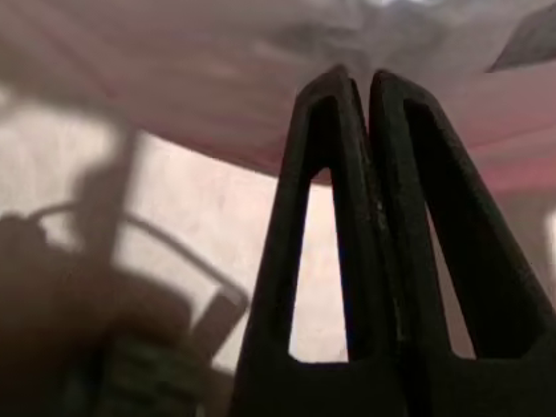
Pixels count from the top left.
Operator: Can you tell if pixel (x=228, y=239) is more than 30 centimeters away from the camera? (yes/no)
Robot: Yes.
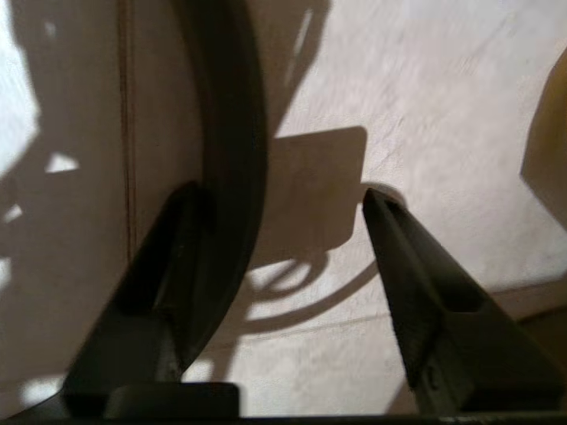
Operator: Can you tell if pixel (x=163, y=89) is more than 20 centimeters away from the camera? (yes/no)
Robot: No.
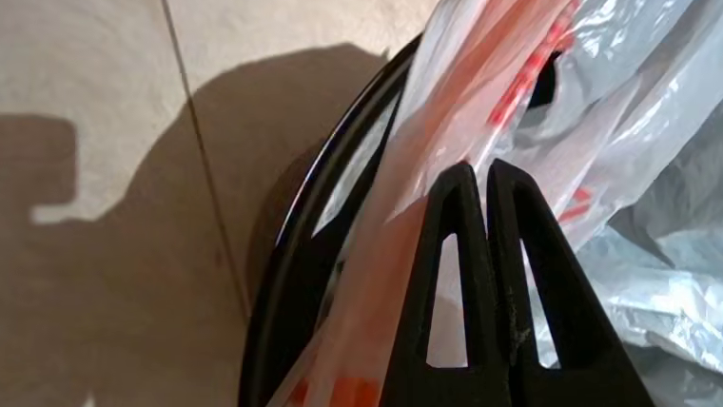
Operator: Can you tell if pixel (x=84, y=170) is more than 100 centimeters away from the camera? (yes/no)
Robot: No.
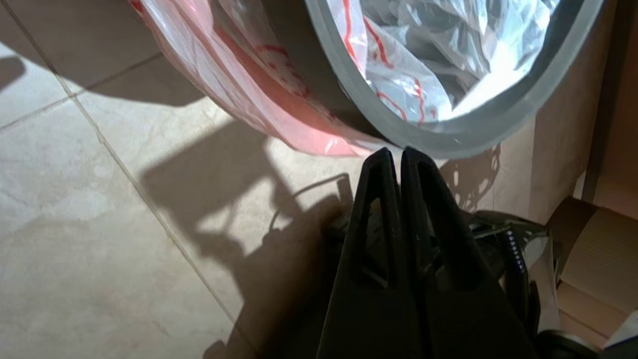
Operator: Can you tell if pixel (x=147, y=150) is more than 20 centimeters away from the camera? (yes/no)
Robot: Yes.
